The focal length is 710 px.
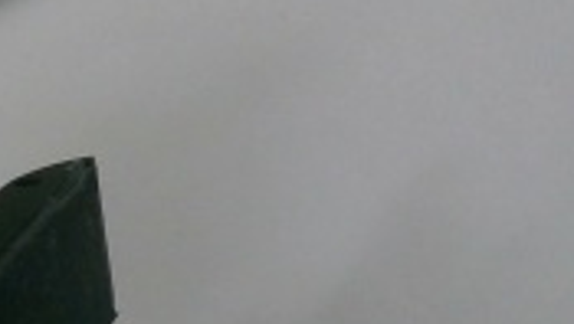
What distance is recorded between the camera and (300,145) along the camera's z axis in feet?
0.591

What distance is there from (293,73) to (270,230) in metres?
0.047

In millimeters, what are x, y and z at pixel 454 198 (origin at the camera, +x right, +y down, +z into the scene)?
(41, 9, 172)

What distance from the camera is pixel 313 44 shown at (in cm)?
19.8

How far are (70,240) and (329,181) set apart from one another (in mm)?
91

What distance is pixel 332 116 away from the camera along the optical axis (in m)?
0.185

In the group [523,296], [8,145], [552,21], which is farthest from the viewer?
[552,21]

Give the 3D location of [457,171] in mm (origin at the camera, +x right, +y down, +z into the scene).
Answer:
(42, 3, 176)

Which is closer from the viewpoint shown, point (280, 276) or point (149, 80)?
point (280, 276)

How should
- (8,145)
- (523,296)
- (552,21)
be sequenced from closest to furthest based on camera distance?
(523,296) < (8,145) < (552,21)

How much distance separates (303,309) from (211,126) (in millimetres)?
55

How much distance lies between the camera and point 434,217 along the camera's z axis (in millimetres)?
169

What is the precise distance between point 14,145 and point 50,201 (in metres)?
0.098

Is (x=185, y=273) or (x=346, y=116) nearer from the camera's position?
(x=185, y=273)

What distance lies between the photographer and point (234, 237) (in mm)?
166

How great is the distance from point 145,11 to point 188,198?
0.204 feet

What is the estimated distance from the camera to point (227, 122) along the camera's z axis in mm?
184

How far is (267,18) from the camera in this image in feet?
0.666

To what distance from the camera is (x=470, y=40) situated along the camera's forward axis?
199 millimetres

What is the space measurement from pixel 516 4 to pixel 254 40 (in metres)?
0.076

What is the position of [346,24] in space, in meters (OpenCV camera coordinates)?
(0.017, -0.038, 0.202)

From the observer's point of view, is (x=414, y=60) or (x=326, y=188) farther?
(x=414, y=60)

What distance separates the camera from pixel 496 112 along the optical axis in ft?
0.609
